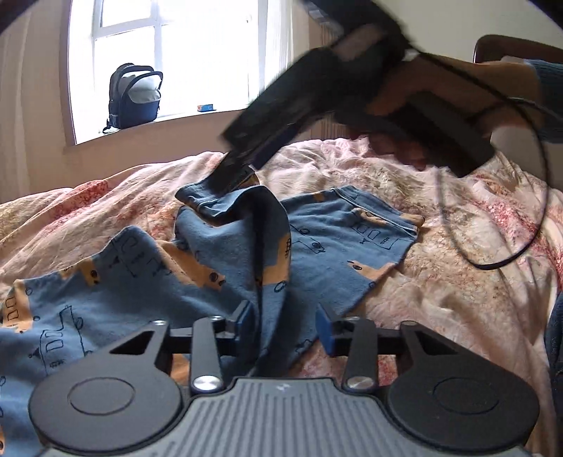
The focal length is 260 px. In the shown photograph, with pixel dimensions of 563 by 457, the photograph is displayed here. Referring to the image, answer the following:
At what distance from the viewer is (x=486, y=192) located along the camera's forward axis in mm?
354

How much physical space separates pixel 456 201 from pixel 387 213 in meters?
0.14

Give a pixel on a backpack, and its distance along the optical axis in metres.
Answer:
(135, 95), 1.203 metres

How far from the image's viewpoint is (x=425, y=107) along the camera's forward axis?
0.11m

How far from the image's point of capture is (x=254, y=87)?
202.4 centimetres

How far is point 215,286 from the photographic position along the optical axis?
187mm

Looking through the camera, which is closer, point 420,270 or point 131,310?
point 131,310

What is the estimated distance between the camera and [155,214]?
278mm

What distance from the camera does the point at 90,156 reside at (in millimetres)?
1168

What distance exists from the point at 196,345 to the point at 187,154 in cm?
161.9

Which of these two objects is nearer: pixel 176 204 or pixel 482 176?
pixel 176 204

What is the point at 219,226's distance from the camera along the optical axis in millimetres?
238

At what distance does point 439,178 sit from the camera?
1.259ft

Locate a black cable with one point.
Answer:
(491, 266)

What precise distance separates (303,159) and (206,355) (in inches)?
17.09

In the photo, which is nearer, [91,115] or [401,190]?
[401,190]

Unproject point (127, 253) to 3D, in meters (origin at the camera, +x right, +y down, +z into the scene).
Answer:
(-0.138, 0.008, 0.200)

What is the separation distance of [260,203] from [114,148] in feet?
4.90

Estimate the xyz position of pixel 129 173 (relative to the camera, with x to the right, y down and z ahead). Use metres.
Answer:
(-0.274, -0.125, 0.390)

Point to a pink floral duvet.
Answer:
(457, 264)
